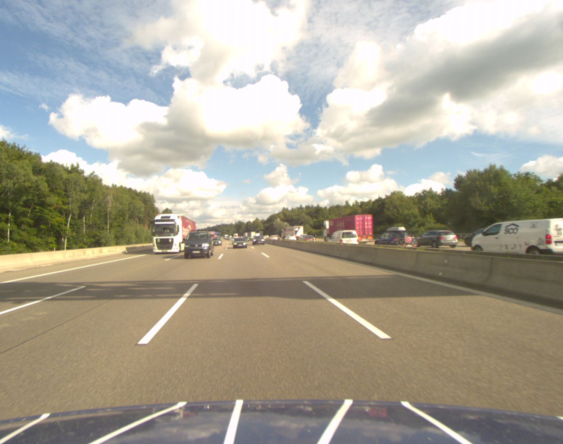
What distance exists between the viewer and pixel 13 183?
3880 centimetres

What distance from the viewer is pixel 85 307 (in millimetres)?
7329

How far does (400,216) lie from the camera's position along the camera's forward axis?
264ft

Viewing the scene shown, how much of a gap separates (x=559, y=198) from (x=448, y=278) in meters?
60.8

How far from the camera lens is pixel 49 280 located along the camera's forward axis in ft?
40.5

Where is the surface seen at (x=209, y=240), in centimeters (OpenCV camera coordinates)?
(-545, 135, 2327)

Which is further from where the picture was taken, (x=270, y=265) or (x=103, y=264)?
(x=103, y=264)

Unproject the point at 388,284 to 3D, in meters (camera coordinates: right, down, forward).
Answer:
(3.28, 2.00, 10.62)

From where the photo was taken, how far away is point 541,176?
67.3 metres

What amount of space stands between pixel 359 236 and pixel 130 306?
22967mm

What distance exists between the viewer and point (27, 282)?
11.9 meters

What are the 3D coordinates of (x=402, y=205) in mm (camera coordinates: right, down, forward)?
(28031, -3629, 81694)

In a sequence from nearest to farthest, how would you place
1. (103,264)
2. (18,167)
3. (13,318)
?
1. (13,318)
2. (103,264)
3. (18,167)

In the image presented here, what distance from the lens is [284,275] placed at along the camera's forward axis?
1315 cm

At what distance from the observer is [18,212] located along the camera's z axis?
145 feet

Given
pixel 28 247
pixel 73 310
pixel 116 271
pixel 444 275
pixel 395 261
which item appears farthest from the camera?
pixel 28 247

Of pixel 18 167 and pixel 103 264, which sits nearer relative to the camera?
pixel 103 264

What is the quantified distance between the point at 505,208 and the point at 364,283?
47621mm

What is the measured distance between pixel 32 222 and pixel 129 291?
48.2 meters

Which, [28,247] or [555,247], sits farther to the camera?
[28,247]

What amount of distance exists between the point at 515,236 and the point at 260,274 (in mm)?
12075

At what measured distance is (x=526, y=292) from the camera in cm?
791

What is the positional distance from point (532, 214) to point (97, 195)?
7881cm
